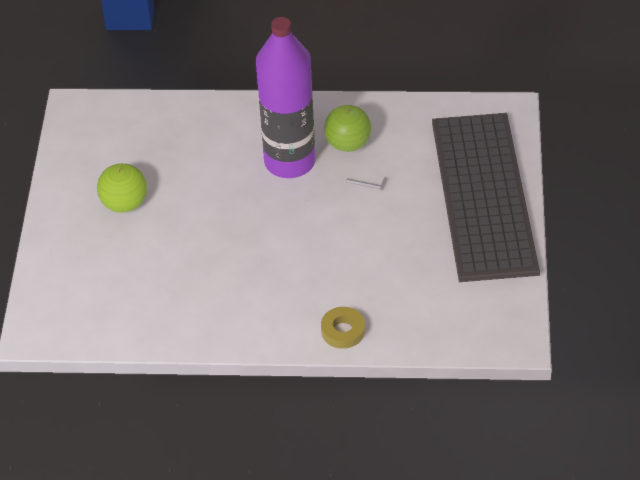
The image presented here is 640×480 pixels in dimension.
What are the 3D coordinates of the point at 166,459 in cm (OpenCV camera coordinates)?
(-30.4, 43.4, 365.3)

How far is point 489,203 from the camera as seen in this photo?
3.03 meters

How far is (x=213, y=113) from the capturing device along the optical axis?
3.21 meters

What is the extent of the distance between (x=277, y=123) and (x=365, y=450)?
35.41 inches

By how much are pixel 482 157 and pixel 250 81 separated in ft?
4.40

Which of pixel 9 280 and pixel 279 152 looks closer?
pixel 279 152

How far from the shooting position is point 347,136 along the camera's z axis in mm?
3088

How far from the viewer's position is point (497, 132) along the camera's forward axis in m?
3.13

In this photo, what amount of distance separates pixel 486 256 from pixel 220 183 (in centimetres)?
47.3

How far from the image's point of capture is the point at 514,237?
9.777 feet

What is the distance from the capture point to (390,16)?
176.17 inches

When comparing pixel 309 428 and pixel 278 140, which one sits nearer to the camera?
pixel 278 140

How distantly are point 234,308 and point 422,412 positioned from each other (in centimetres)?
88.7

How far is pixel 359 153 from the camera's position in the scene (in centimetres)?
313.6

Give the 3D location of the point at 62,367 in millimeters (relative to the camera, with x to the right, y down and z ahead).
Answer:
(-401, 199, 2878)

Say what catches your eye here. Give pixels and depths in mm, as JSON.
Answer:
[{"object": "keyboard", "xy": [484, 198], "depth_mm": 3038}]

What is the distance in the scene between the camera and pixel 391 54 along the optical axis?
438.8cm
